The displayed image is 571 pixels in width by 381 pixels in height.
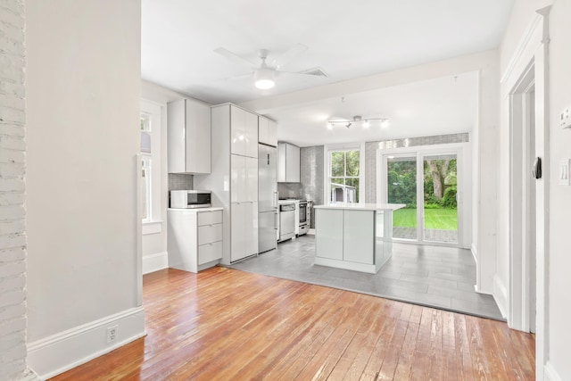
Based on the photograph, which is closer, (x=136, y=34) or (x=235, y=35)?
(x=136, y=34)

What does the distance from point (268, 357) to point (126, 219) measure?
1518mm

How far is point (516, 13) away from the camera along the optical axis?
2.29 meters

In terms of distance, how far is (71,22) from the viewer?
6.22ft

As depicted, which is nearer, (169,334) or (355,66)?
(169,334)

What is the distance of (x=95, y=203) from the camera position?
2.03m

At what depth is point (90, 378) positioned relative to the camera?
1.75m

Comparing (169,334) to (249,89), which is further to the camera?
(249,89)

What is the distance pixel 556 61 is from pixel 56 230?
3065 mm

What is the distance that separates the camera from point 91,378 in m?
1.75

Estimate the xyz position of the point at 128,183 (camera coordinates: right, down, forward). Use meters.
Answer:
(-1.27, -0.06, 2.24)

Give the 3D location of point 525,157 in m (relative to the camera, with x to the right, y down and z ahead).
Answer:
(1.99, -0.27, 2.30)

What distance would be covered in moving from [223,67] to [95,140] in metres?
2.04

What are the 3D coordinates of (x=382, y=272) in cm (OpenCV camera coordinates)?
(140, 119, 400)

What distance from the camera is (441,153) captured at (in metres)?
6.23

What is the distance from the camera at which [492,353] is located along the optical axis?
2.03 m

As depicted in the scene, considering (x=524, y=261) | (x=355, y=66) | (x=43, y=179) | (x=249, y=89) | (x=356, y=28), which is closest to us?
(x=43, y=179)

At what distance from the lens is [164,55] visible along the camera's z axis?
3.27m

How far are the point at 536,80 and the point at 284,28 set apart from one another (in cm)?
208

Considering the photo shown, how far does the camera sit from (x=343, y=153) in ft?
25.5

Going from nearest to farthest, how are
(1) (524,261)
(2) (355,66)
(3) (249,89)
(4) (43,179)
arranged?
1. (4) (43,179)
2. (1) (524,261)
3. (2) (355,66)
4. (3) (249,89)

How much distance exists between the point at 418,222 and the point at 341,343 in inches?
197

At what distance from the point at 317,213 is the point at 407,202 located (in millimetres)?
3289
